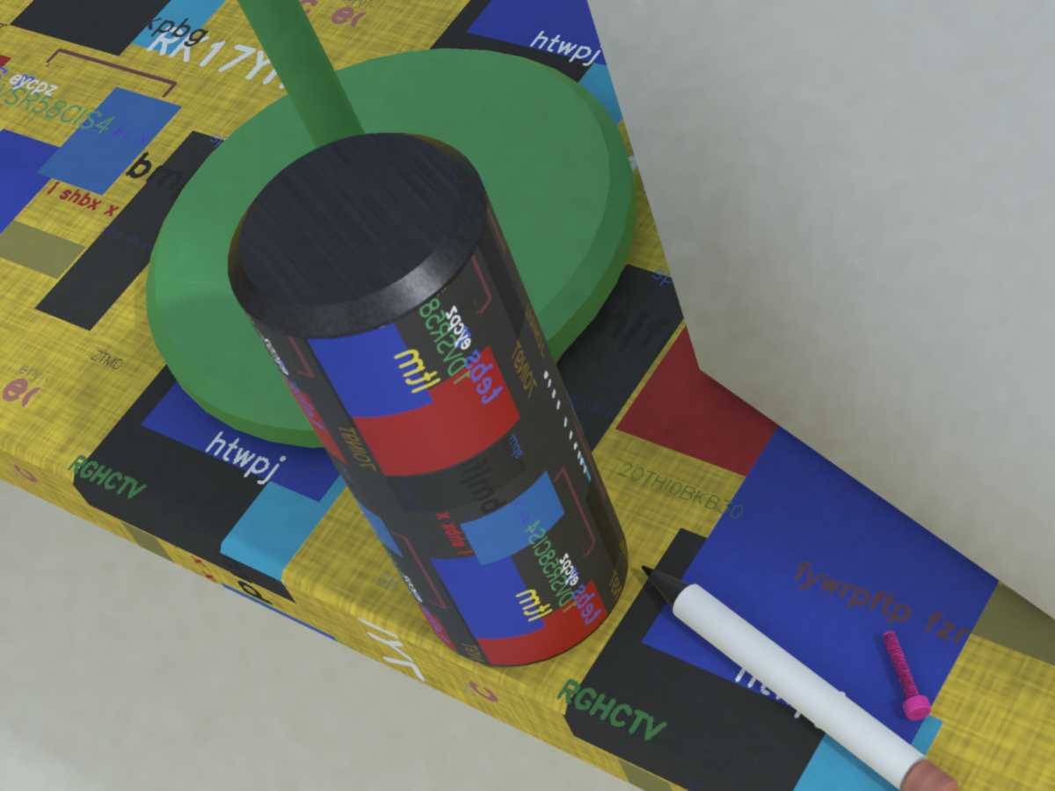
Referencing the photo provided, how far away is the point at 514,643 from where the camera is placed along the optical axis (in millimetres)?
421

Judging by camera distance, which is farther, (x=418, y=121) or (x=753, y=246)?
(x=418, y=121)

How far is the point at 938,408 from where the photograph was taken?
1.233 ft

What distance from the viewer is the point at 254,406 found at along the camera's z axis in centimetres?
48.7

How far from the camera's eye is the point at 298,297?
337 millimetres

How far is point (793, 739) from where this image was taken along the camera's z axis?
0.403m

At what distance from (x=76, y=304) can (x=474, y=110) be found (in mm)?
137

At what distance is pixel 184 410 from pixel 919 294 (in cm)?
24.3

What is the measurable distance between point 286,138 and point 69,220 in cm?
8.4

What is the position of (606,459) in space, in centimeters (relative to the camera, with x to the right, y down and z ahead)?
(2.0, 1.6, 46.5)

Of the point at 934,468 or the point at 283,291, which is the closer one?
the point at 283,291

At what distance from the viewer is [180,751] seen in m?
1.363

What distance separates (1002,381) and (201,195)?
0.919 ft

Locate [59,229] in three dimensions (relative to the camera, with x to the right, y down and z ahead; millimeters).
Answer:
(-151, -53, 580)

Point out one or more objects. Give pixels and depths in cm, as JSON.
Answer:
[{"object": "bolt", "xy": [914, 700], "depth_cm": 39.5}]

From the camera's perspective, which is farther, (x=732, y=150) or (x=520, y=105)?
(x=520, y=105)

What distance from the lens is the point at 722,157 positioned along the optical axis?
376 millimetres

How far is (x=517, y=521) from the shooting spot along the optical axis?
1.273ft
